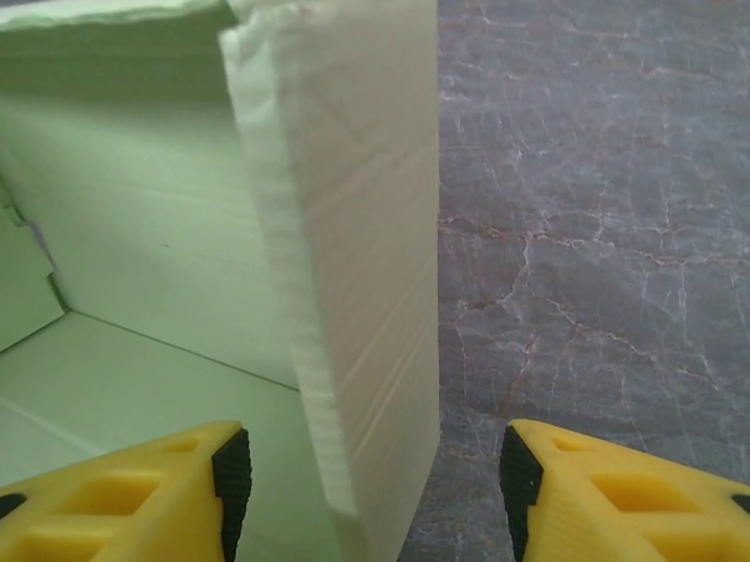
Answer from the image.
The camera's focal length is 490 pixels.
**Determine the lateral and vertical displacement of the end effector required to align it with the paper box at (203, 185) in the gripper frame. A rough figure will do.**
4 centimeters left; 4 centimeters up

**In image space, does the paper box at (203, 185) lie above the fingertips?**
yes

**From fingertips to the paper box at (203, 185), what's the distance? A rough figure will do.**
approx 7 centimeters

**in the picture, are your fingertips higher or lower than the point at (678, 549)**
higher

